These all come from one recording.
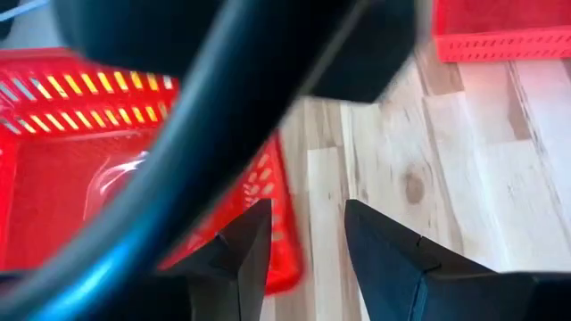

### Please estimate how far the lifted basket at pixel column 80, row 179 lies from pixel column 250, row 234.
Around 34.6 cm.

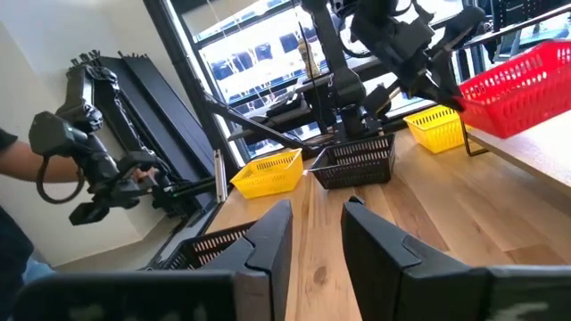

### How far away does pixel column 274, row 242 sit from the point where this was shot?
Estimated at 7.0 cm.

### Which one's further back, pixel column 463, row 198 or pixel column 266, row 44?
That's pixel column 266, row 44.

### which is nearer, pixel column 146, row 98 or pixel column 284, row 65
Looks like pixel column 146, row 98.

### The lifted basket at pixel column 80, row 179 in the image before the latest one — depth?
Its depth is about 33.2 cm.

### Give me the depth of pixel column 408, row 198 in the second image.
I'd estimate 44.2 cm.

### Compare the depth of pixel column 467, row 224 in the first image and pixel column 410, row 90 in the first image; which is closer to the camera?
Pixel column 467, row 224 in the first image.

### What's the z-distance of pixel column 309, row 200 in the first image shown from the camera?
Roughly 32.5 cm from the viewpoint.

